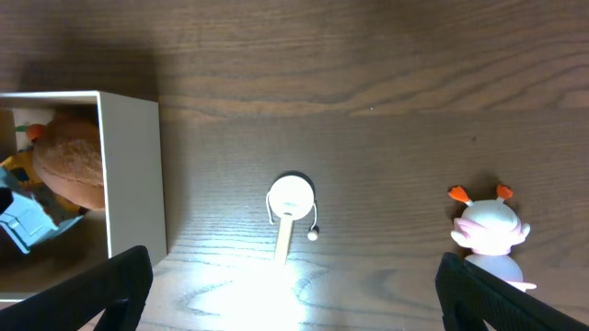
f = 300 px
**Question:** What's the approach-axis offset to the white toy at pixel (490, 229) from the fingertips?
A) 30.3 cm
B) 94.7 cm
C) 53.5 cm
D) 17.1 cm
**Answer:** D

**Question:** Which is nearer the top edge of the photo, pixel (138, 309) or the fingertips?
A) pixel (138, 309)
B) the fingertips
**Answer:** B

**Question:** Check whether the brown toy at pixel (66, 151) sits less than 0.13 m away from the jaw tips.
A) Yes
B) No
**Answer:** B

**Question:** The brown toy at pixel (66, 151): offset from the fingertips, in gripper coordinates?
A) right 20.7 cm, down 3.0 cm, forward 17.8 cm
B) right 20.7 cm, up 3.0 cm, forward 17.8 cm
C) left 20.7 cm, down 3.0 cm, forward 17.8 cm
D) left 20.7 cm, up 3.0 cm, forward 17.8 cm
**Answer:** C

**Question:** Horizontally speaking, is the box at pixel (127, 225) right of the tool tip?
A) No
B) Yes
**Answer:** A

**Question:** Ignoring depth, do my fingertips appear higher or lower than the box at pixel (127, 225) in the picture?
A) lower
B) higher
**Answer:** A

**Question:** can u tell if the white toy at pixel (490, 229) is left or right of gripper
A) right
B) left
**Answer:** A

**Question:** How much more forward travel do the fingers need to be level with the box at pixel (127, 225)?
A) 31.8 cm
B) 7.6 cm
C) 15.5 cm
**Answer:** C

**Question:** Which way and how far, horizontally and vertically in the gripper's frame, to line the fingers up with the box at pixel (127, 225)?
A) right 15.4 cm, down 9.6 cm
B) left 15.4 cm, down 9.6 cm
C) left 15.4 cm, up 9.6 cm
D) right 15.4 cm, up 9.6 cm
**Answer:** B

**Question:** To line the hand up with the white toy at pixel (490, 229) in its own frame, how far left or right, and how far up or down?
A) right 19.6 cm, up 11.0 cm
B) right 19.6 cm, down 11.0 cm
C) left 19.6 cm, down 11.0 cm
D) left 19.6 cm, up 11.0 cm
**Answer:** B

